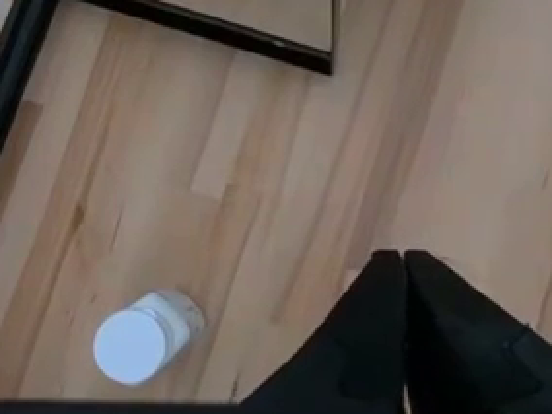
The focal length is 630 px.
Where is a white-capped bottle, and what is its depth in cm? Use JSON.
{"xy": [144, 337], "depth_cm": 33.6}
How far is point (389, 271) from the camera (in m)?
0.096
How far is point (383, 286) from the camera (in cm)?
8.9
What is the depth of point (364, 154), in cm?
43.7
